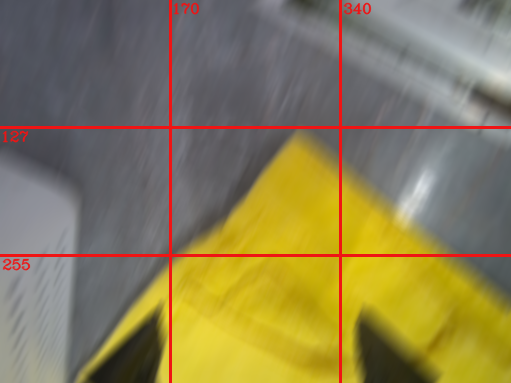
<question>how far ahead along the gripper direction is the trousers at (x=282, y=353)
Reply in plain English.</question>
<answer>It's 22 millimeters.</answer>
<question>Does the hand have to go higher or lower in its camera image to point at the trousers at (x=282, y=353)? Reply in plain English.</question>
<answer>Looks like down.</answer>
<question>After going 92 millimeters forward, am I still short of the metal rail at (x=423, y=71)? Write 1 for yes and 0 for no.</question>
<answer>0</answer>
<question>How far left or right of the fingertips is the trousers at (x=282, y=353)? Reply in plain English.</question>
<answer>Looks like 15 millimeters right.</answer>
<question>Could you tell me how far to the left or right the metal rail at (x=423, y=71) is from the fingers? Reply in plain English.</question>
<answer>65 millimeters right to line up with the metal rail at (x=423, y=71).</answer>
